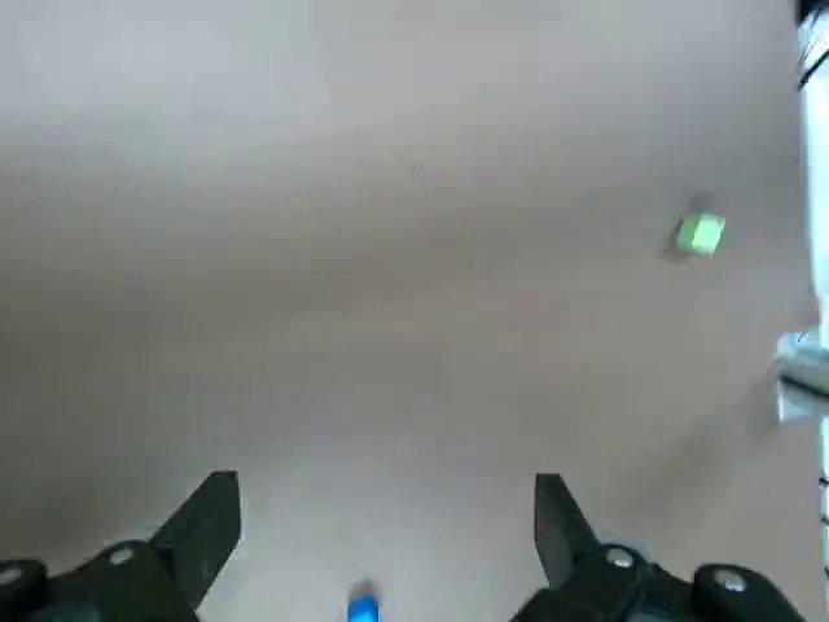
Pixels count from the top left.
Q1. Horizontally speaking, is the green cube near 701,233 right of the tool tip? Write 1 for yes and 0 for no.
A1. 1

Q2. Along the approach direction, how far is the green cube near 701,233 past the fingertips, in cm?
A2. Approximately 23.6 cm.

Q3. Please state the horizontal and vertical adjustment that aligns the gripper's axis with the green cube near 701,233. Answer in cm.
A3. Right: 21.8 cm, up: 8.5 cm.

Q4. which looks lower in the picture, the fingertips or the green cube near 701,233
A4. The fingertips.

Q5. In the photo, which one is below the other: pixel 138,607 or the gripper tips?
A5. Pixel 138,607.

